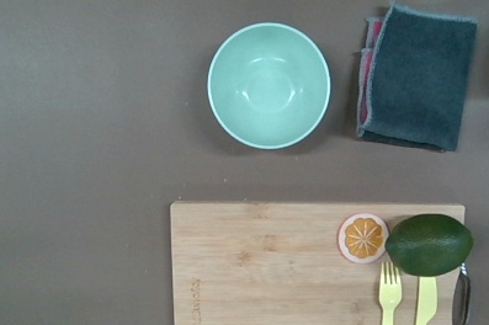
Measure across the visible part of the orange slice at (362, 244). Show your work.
Real size ≈ 5.6 cm
Opposite edges: (362, 213), (362, 262)
Size in pixels = 262 - 213 = 49 px
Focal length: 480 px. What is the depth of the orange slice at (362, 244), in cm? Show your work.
Depth = focal length · real size / size in pixels = 480 · 5.6 / 49 = 54.9 cm
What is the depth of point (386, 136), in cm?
50.0
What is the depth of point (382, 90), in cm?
49.6
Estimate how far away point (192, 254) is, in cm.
54.0
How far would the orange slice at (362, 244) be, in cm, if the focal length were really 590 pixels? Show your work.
Depth = focal length · real size / size in pixels = 590 · 5.6 / 49 = 67.4 cm
